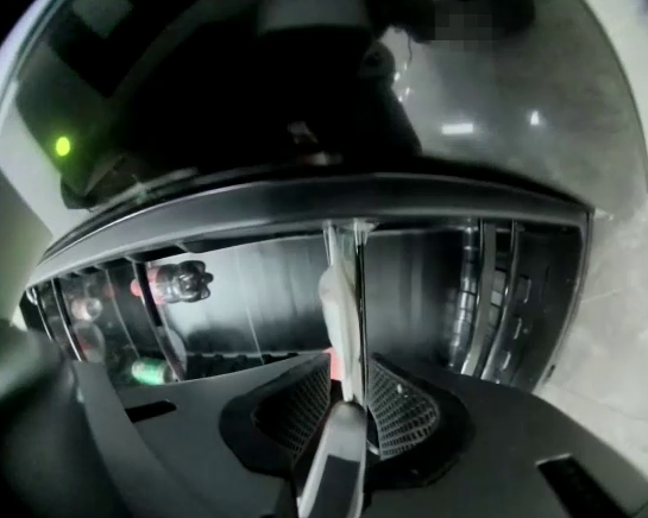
Operator: What's the depth of pixel <467, 214> in this frame? (in m) Reply in plain English.
Robot: The depth of pixel <467, 214> is 0.063 meters.
Operator: Can you tell if pixel <442, 320> is closer to the camera than pixel <486, 313>?
Robot: No
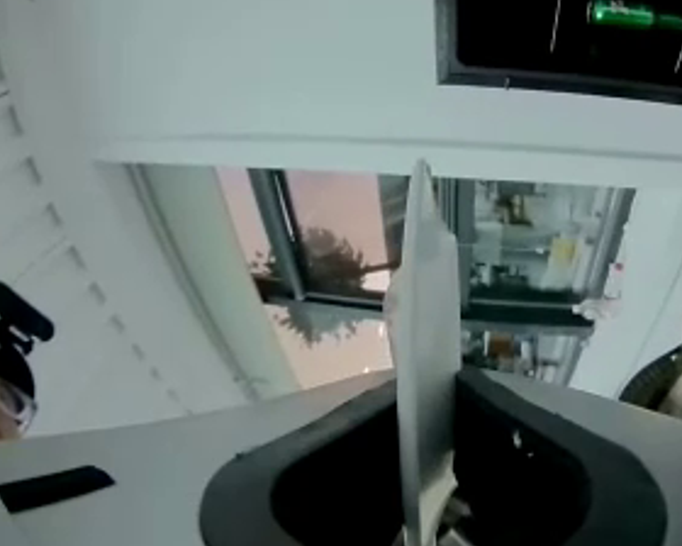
Operator: What's the depth of pixel <566, 374> in this frame? (in m) Reply in plain English.
Robot: The depth of pixel <566, 374> is 1.718 meters.
Operator: Can you tell if pixel <617, 337> is closer to the camera than pixel <103, 252>?
Robot: Yes
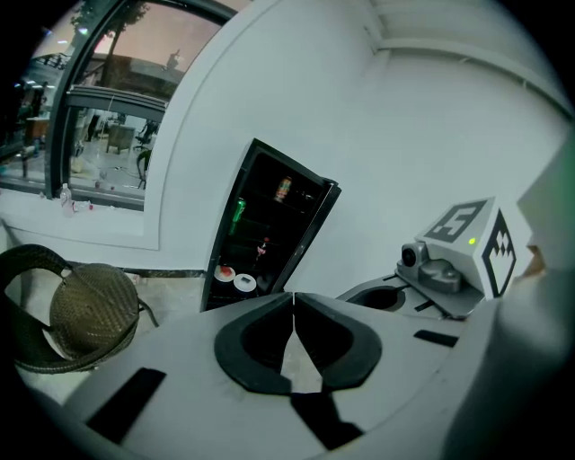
Operator: What's the depth of pixel <387, 223> in this frame? (in m) Reply in plain English.
Robot: The depth of pixel <387, 223> is 0.682 meters.
Operator: Can you tell if pixel <212, 130> is closer to the camera than pixel <235, 163>?
Robot: Yes
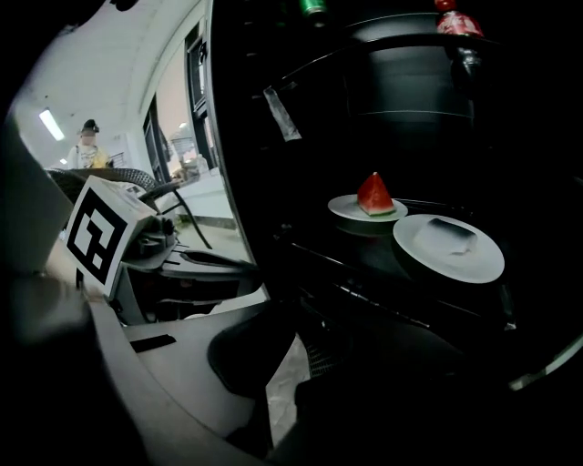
Operator: What's the depth of pixel <385, 240> in this frame? (in m) Reply in plain English.
Robot: The depth of pixel <385, 240> is 0.173 meters.
Operator: Can you tell if pixel <393, 209> is closer to the camera than pixel <404, 231>?
Robot: No
